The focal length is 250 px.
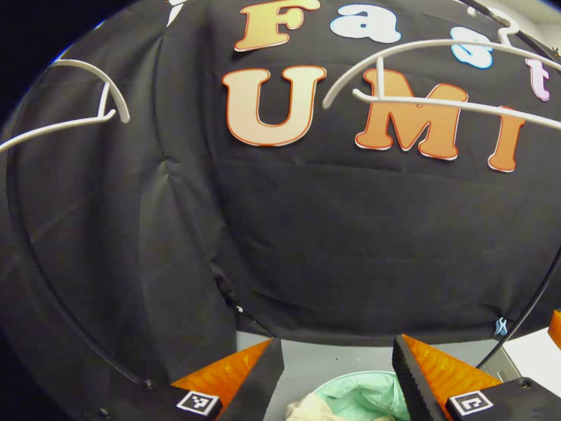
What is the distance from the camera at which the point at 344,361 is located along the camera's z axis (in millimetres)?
910

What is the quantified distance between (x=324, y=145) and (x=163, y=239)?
0.62 metres

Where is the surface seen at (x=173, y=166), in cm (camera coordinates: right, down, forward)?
(-38.6, -18.0, 78.9)

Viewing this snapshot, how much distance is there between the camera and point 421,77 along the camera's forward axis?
0.53m

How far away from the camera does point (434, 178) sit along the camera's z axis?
0.63m

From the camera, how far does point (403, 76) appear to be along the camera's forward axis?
0.54 meters

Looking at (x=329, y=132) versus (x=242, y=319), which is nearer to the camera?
(x=329, y=132)

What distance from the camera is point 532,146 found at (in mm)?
440

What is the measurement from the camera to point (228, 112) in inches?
28.09

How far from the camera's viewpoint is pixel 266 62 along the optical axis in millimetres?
627

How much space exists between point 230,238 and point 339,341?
0.77 m

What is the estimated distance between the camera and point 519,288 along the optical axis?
0.62m

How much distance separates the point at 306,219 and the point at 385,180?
29.8 centimetres

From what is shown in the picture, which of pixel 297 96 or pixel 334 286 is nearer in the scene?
pixel 297 96

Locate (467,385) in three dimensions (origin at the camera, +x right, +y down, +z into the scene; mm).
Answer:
(71, 81, 49)

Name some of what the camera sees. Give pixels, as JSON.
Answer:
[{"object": "green hamper", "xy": [376, 391]}]

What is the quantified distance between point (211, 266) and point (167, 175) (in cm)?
45.6
